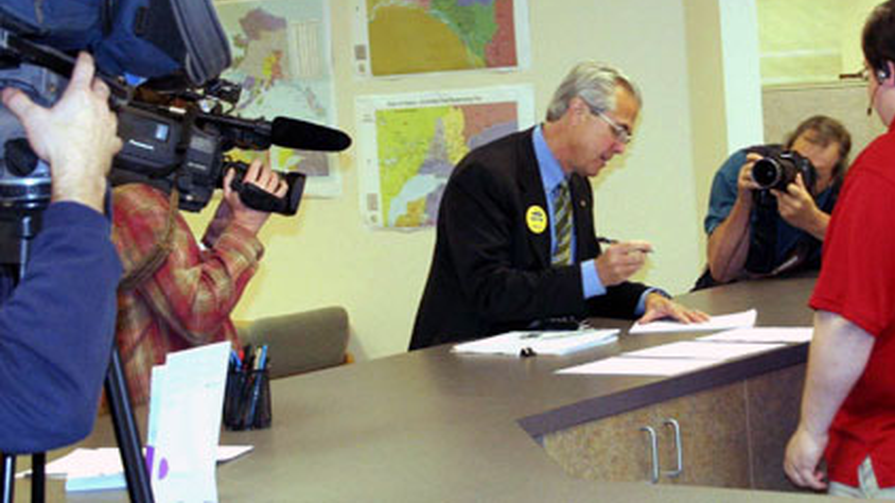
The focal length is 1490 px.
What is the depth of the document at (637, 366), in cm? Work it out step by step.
Edges: (556, 372), (718, 361)
Real size: about 36.0 cm
Size in pixels = sqrt((718 - 556)^2 + (372 - 361)^2) = 162 px
Distance from the camera = focal length * real size / size in pixels = 1490 * 36.0 / 162 = 331.1 cm
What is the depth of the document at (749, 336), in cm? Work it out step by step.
Edges: (702, 337), (812, 336)
Real size: about 27.0 cm
Size in pixels = sqrt((812 - 702)^2 + (337 - 336)^2) = 110 px
Distance from the camera = focal length * real size / size in pixels = 1490 * 27.0 / 110 = 365.7 cm
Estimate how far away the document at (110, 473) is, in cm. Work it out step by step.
Edges: (48, 463), (247, 453)
Real size: about 34.1 cm
Size in pixels = sqrt((247 - 48)^2 + (463 - 453)^2) = 199 px
Distance from the camera = focal length * real size / size in pixels = 1490 * 34.1 / 199 = 255.3 cm
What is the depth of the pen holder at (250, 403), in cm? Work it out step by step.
Edges: (246, 369), (246, 430)
Real size: about 11.7 cm
Size in pixels = 430 - 369 = 61 px
Distance from the camera = focal length * real size / size in pixels = 1490 * 11.7 / 61 = 285.8 cm
